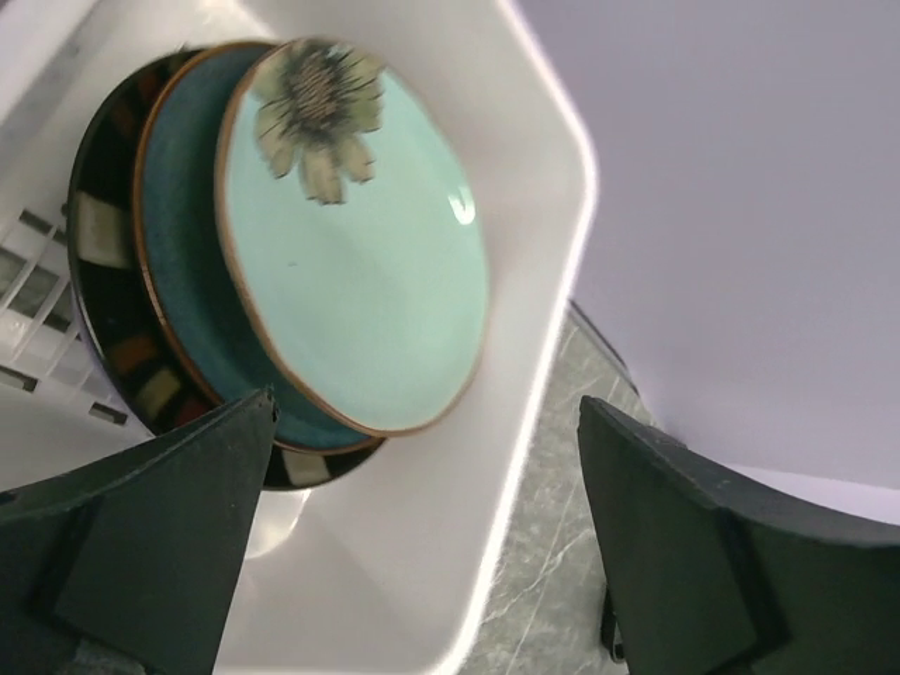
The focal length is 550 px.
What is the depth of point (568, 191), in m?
0.374
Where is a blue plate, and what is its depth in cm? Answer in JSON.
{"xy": [204, 322], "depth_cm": 23.1}
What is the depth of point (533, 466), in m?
0.638
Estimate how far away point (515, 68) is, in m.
0.327
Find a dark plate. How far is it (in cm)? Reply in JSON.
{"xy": [123, 336], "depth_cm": 21.2}
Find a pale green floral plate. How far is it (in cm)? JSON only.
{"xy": [348, 217], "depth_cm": 27.6}
